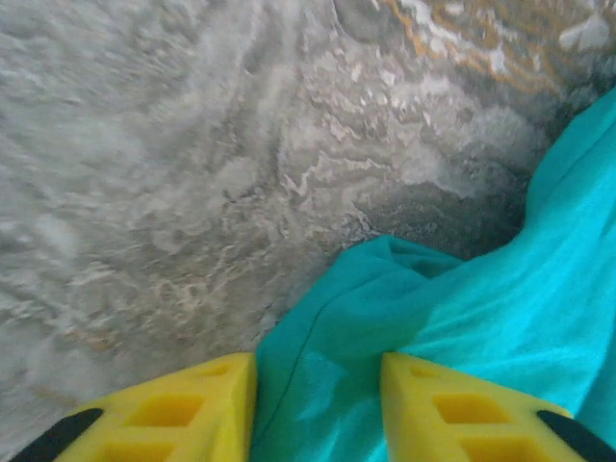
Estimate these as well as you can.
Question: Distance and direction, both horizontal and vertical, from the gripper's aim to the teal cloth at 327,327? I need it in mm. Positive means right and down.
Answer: 2, -16

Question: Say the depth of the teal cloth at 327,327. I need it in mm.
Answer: 84

